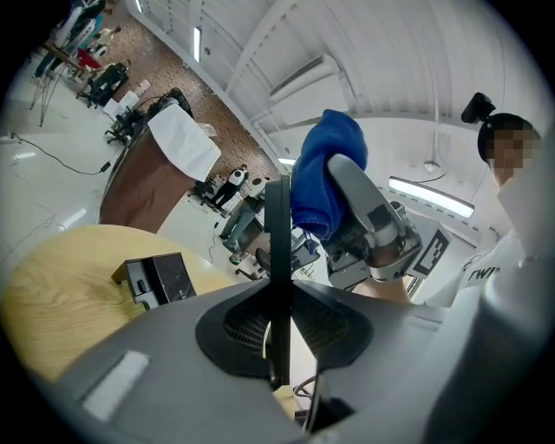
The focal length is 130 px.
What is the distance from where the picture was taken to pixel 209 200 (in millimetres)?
3336

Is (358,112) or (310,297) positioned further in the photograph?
(358,112)

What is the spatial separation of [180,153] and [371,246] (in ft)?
2.683

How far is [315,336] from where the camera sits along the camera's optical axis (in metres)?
0.067

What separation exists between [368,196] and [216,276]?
48.9 cm

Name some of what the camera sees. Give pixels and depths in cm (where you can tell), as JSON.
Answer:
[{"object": "handset", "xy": [278, 228], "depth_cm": 10.3}, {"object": "table", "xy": [62, 285]}]

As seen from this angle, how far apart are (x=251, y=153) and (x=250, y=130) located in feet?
2.494

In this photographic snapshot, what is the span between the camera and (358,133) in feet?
0.380

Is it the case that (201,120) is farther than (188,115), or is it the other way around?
(201,120)

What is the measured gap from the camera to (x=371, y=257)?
12.4cm

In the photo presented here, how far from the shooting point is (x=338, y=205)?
119 millimetres

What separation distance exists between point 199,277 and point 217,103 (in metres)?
4.627

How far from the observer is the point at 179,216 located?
1.875 metres

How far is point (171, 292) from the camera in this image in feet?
0.539

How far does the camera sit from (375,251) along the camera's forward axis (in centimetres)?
12.2

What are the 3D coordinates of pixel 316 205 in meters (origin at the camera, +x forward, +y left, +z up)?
(0.104, -0.030, 0.010)

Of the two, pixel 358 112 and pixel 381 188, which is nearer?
pixel 358 112

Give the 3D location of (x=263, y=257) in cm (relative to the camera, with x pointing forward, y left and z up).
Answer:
(169.4, 21.9, -54.6)
